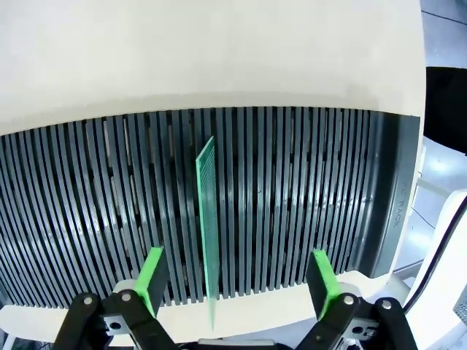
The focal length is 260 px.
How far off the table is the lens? ~21.0 centimetres
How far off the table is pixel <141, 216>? ~2.0 centimetres
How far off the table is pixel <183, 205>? ~2.0 centimetres
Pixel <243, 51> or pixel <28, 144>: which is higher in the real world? Pixel <28, 144>
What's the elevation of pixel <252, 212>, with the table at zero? ~2.0 centimetres
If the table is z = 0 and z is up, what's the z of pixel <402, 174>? ~4.5 centimetres
